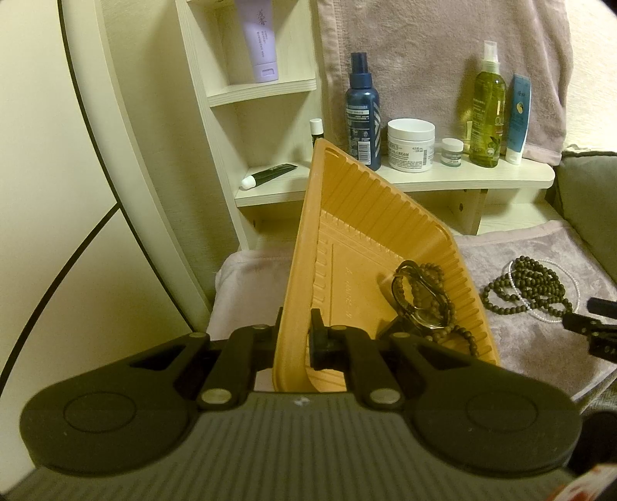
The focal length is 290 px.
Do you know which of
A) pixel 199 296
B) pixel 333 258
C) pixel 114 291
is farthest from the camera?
pixel 199 296

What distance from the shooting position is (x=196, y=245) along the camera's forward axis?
51.2cm

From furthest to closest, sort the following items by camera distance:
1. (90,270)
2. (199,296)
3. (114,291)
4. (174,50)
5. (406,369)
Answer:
1. (199,296)
2. (114,291)
3. (90,270)
4. (174,50)
5. (406,369)

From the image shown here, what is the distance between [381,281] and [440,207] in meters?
0.223

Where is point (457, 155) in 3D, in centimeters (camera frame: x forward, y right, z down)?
(32.5, 20.6, -11.7)

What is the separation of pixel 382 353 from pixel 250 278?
11.69 inches

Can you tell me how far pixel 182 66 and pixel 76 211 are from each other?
9.61 inches

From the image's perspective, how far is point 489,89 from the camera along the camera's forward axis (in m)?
0.265

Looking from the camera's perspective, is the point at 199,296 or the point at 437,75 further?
the point at 199,296

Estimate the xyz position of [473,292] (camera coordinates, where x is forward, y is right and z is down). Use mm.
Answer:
(246, 171, 48)

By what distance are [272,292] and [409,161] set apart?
0.758 feet

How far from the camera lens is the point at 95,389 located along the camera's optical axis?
5.2cm

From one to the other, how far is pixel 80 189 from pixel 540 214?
0.743m

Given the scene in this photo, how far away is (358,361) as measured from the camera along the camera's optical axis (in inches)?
2.95

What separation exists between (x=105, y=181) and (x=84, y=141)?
7.5 cm

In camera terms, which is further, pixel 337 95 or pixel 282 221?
pixel 282 221

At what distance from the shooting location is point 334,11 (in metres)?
0.257

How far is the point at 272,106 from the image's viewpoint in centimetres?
35.3

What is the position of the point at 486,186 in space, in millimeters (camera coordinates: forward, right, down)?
(307, 237, -74)

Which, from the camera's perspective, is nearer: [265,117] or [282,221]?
[265,117]

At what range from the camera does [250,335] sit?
90mm

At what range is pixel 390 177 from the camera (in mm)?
333

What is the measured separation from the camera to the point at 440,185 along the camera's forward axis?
31.4 centimetres
